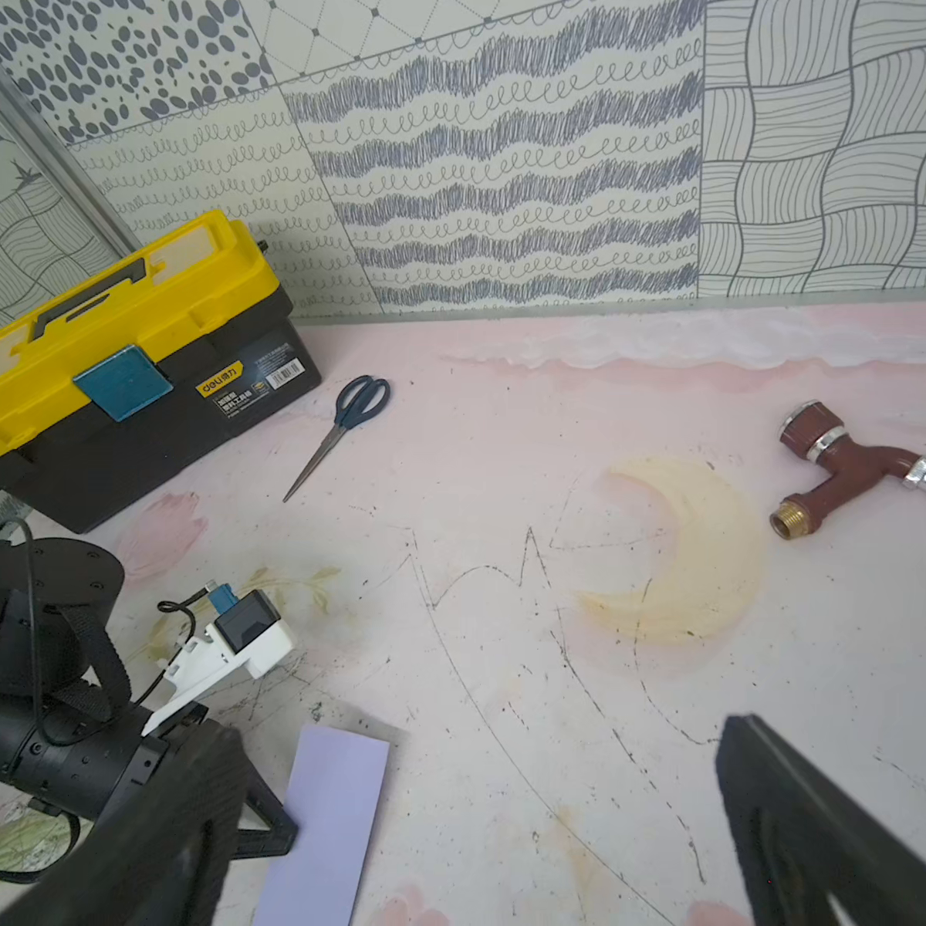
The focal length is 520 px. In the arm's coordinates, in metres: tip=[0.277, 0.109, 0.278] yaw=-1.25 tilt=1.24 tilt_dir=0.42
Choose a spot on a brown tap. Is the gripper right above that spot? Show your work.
Brown tap: at (815, 432)
Spot straight below the gripper: (607, 907)
Offset right in the picture ≈ 0.193 m
Offset up in the picture ≈ 0.248 m
Picture right, in the arm's axes = (cos(yaw), sin(yaw)) = (cos(-1.25), sin(-1.25)) = (0.315, -0.949)
Picture up, in the arm's axes = (-sin(yaw), cos(yaw)) = (0.949, 0.315)
Move = offset right × picture right + offset up × picture up = 0.193 × (0.315, -0.949) + 0.248 × (0.949, 0.315) = (0.296, -0.105) m
Target = tip + move = (0.277, 0.109) + (0.296, -0.105) = (0.573, 0.004) m
Distance to move = √(0.296² + (-0.105)²) = 0.314 m
Lined up (within 0.02 m)? 0.314 ≥ 0.02, so no
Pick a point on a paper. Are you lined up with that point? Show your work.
Paper: at (310, 889)
Spot straight below the gripper: (607, 907)
Offset right in the picture ≈ -0.181 m
Offset up in the picture ≈ 0.011 m
Picture right, in the arm's axes = (cos(yaw), sin(yaw)) = (cos(-1.25), sin(-1.25)) = (0.315, -0.949)
Picture up, in the arm's axes = (-sin(yaw), cos(yaw)) = (0.949, 0.315)
Move = offset right × picture right + offset up × picture up = -0.181 × (0.315, -0.949) + 0.011 × (0.949, 0.315) = (-0.047, 0.175) m
Target = tip + move = (0.277, 0.109) + (-0.047, 0.175) = (0.230, 0.284) m
Distance to move = √((-0.047)² + 0.175²) = 0.181 m
Lined up (within 0.02 m)? 0.181 ≥ 0.02, so no
